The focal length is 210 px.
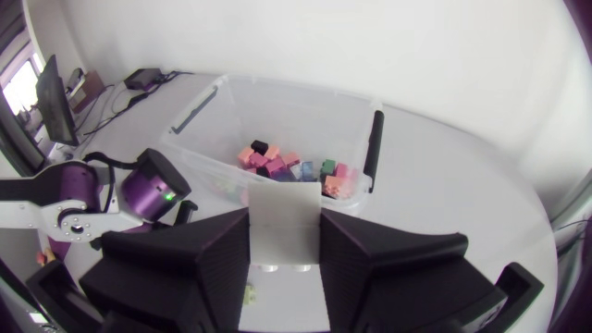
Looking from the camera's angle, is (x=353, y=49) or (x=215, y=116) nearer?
(x=215, y=116)

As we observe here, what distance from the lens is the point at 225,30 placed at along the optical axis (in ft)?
1.889

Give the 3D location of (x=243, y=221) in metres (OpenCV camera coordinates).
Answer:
(-0.017, 0.026, 0.079)

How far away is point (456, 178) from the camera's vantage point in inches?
14.35

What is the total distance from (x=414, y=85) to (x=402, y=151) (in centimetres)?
19.4

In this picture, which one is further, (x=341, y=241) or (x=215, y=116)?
(x=215, y=116)

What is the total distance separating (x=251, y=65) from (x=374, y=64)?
1.289 ft

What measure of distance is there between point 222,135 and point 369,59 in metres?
0.405

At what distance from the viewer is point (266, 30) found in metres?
0.532

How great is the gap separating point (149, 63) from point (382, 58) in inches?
42.66

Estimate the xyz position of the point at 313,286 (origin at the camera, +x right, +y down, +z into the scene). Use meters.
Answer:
(0.040, 0.203, 0.281)

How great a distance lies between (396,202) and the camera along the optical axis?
0.355 metres

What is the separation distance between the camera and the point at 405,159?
1.364 ft

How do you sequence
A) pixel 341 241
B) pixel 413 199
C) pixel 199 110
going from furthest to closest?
1. pixel 413 199
2. pixel 199 110
3. pixel 341 241

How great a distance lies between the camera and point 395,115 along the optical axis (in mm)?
510

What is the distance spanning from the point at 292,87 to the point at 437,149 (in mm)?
388

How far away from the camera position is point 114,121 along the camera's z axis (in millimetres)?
655

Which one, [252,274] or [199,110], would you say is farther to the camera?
[199,110]

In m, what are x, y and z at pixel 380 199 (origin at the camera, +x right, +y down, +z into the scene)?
(0.175, 0.082, 0.365)

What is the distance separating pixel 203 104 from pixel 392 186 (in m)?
0.386

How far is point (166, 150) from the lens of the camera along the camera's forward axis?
0.846 ft

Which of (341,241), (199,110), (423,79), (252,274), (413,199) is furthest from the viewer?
(423,79)

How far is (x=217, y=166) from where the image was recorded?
8.91 inches
